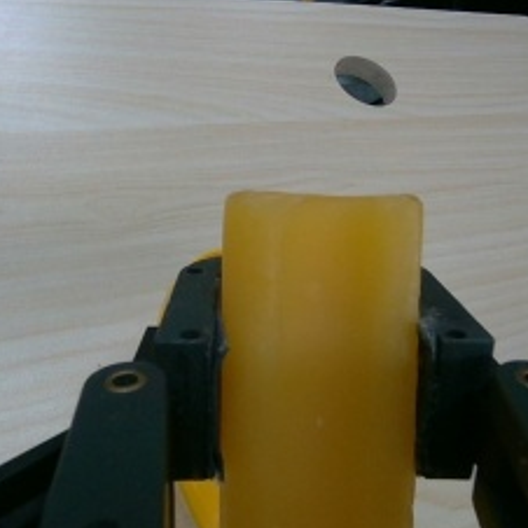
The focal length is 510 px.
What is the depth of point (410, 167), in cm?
33.1
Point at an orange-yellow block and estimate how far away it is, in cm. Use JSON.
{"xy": [318, 251], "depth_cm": 7.3}
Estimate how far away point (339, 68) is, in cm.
36.9
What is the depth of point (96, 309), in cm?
22.8
